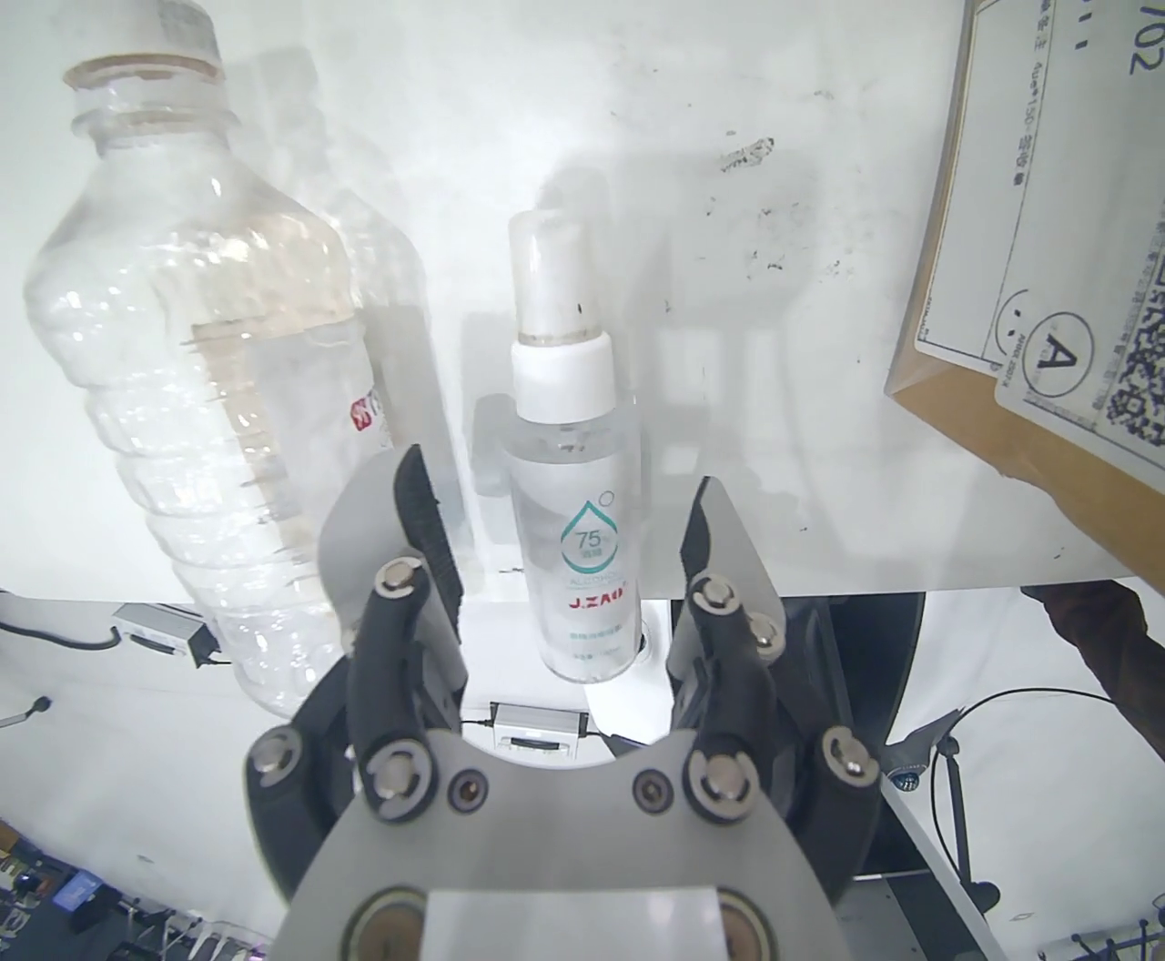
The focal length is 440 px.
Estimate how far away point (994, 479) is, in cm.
14.0
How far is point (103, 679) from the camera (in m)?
1.264
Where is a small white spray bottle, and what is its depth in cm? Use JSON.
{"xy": [572, 445], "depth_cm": 10.5}
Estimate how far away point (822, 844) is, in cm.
6.0
